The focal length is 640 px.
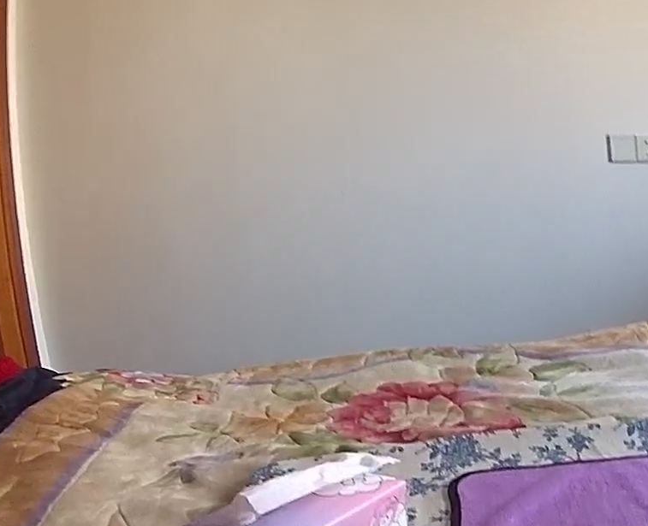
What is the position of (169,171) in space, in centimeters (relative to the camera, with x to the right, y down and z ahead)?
(-47.1, -29.0, 190.3)

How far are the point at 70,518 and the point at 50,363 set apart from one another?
156.1 centimetres

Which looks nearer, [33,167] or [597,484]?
[597,484]

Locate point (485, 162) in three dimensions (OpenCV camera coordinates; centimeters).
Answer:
(45.6, -30.0, 179.5)

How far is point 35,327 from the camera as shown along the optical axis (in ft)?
6.459

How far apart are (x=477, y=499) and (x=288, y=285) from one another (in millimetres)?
1403

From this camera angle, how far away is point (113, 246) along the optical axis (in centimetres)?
194.7

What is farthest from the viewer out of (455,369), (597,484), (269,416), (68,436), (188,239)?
(188,239)

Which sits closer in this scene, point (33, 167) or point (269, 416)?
point (269, 416)

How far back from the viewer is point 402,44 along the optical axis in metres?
1.793

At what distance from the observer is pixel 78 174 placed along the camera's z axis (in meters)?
1.938

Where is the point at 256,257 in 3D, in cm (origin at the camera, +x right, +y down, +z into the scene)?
(-20.0, -2.1, 189.6)

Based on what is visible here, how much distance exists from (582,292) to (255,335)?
3.245 ft

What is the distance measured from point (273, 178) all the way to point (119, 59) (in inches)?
25.55

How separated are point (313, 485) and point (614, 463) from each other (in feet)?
1.082

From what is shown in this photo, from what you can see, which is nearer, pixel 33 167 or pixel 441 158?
pixel 441 158

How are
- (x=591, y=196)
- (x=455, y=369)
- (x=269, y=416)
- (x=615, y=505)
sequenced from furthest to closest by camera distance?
(x=591, y=196)
(x=455, y=369)
(x=269, y=416)
(x=615, y=505)

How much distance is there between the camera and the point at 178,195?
75.05 inches

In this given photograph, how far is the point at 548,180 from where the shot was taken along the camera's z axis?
177.8 centimetres

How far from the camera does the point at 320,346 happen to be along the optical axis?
74.72 inches

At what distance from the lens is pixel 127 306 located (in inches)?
77.21

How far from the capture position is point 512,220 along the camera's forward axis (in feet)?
5.903

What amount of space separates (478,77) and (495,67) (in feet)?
0.200
